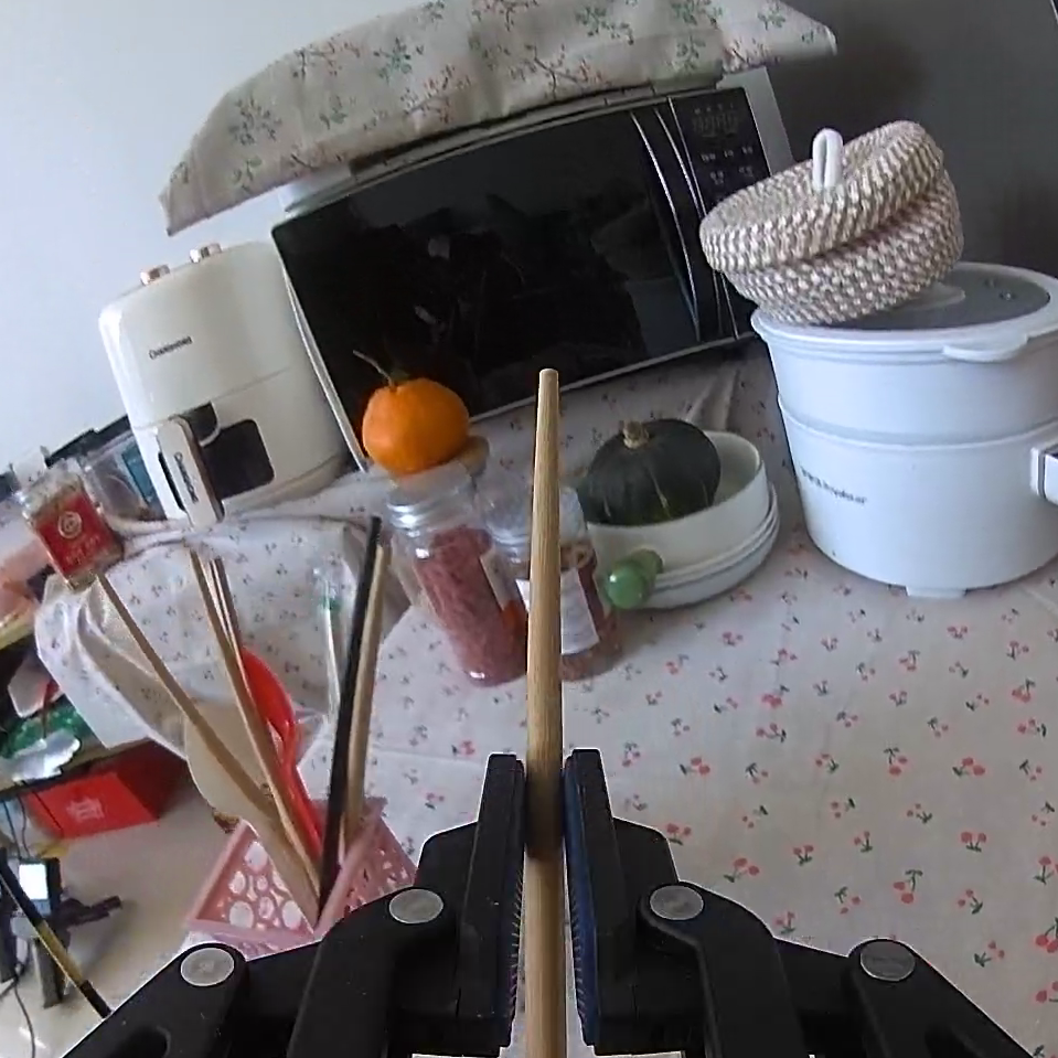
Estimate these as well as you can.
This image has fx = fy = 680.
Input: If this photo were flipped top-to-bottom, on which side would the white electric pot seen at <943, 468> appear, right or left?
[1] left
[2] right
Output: 2
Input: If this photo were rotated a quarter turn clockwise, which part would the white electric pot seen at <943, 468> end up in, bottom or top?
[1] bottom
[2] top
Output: 1
